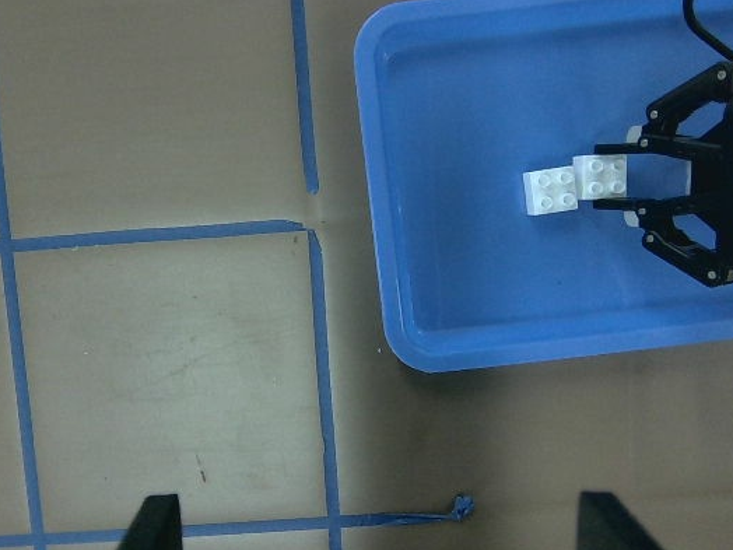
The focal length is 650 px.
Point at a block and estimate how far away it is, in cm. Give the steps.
Pixel: (550, 193)
Edge pixels: (524, 194), (575, 187)
Span in pixels = √((575 − 524)² + (194 − 187)²) = 51 px
True span ≈ 3.7 cm
Distance = focal length × true span ÷ span in pixels = 650 × 3.7 ÷ 51 = 47.2 cm
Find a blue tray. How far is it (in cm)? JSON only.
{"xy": [486, 88], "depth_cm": 48.7}
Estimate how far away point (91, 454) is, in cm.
51.9
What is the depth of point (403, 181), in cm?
49.4
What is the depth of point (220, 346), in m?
0.51
